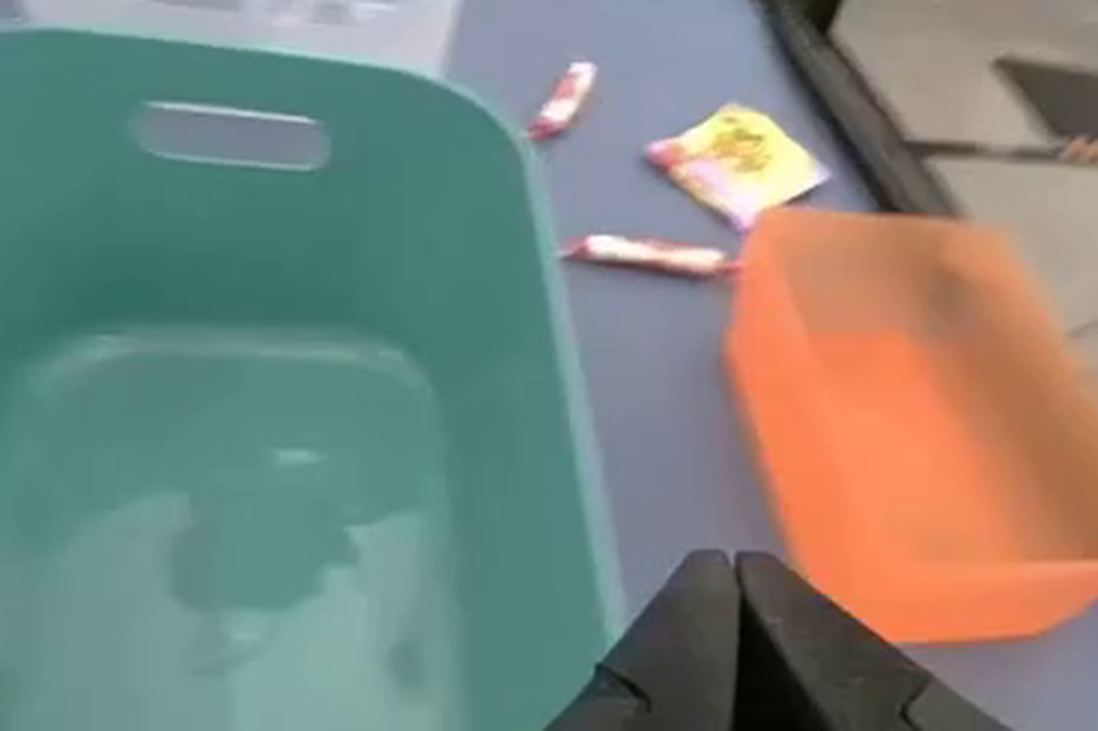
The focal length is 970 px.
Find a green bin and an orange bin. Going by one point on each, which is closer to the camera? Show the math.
Green bin: at (180, 544), depth ≈ 31.6 cm
Orange bin: at (962, 499), depth ≈ 42.3 cm
Comparison: 31.6 < 42.3
Closer: green bin
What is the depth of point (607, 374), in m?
0.422
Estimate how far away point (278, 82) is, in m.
0.310
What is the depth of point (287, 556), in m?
0.324
